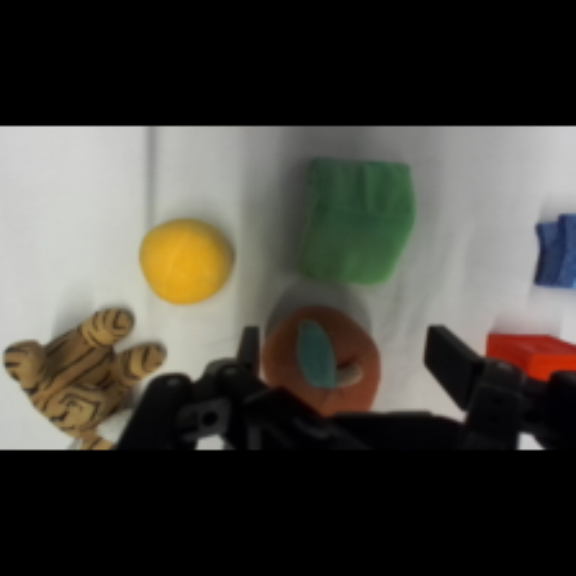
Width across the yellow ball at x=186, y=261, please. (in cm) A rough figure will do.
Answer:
approximately 7 cm
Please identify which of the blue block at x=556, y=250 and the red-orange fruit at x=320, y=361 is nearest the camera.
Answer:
the red-orange fruit
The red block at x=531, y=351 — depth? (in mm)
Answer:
approximately 239 mm
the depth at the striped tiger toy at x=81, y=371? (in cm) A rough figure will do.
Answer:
approximately 25 cm
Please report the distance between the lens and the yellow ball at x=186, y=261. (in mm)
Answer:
approximately 216 mm
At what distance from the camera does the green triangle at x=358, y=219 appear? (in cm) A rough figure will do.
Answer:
approximately 23 cm
